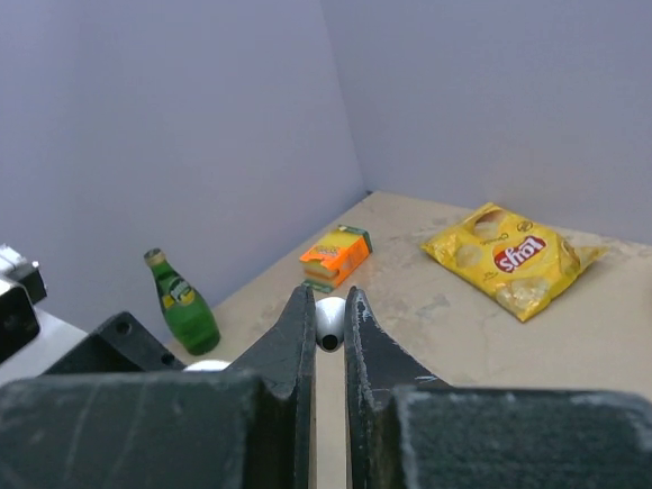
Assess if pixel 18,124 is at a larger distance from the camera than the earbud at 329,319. yes
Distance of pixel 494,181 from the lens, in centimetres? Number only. 78.5
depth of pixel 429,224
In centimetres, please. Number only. 84.7
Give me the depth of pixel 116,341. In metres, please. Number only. 0.246
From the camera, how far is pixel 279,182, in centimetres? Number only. 89.7
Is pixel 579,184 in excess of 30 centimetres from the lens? yes
